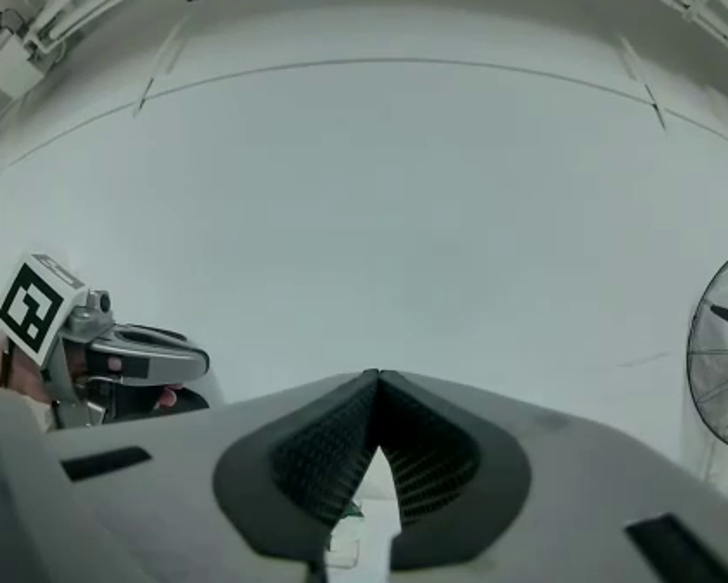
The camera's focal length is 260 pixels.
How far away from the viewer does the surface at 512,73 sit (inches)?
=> ~27.3 inches
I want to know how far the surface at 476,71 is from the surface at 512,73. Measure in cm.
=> ~15.4 centimeters
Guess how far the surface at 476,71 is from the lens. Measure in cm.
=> ~70.8 centimeters
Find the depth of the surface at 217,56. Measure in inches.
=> ~33.1 inches
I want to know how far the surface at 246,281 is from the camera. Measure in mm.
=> ~751 millimeters
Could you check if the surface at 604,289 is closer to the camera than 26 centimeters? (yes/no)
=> no
